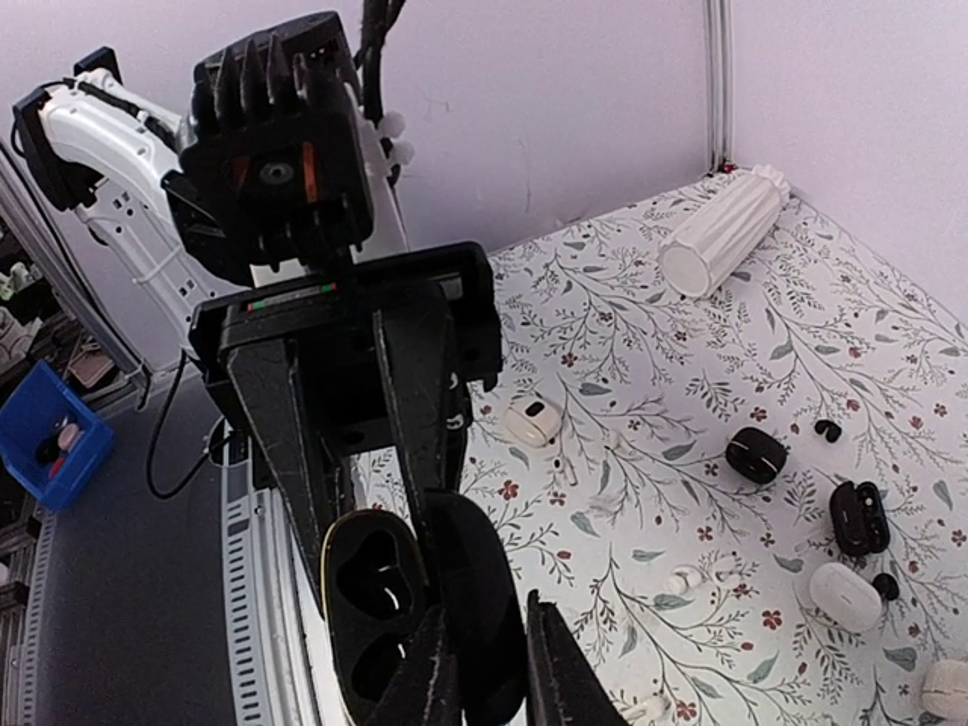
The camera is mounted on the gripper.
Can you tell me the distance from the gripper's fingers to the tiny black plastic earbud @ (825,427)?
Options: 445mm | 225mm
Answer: 445mm
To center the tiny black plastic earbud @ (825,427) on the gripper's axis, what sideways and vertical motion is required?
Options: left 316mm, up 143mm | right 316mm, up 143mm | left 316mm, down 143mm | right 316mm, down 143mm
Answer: right 316mm, down 143mm
